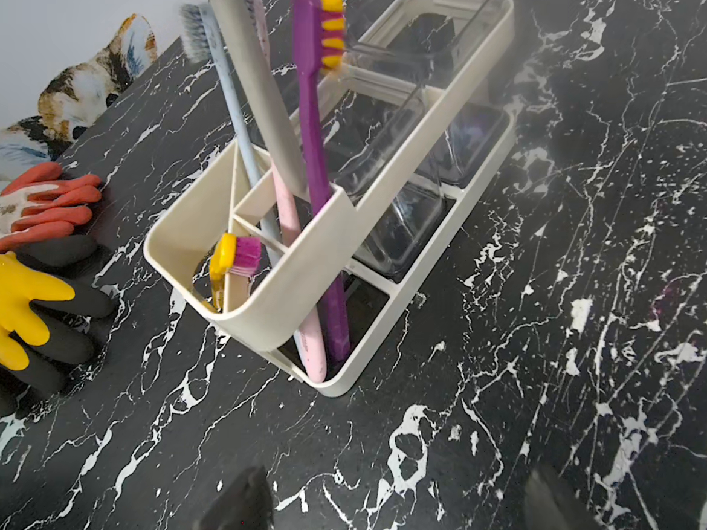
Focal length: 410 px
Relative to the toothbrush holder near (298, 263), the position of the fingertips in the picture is lower.
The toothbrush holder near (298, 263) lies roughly 0.103 meters from the fingertips.
